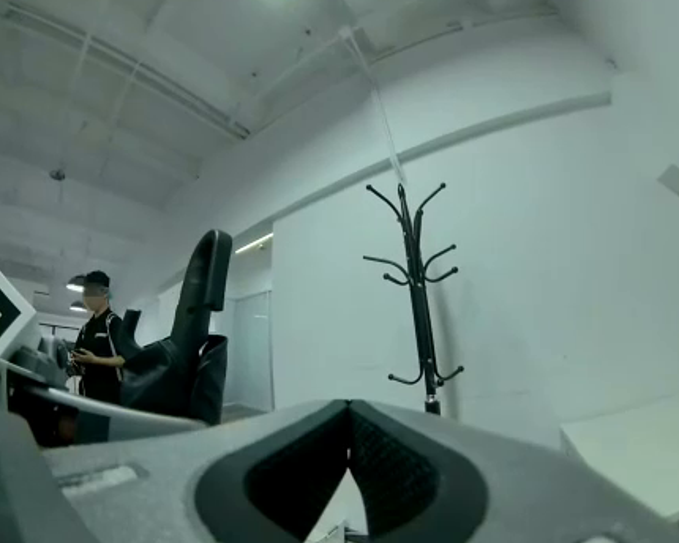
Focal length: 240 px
[INFO] the point at x=469, y=117 depth from viewpoint: 106.4 centimetres
[INFO] the point at x=283, y=302 depth from viewpoint: 161.2 centimetres
[INFO] the point at x=482, y=127 depth from viewpoint: 104.2 centimetres
[INFO] the point at x=441, y=104 depth from viewpoint: 118.2 centimetres
[INFO] the point at x=264, y=428 depth from viewpoint: 7.7 centimetres
[INFO] the point at x=351, y=277 depth from viewpoint: 133.2 centimetres
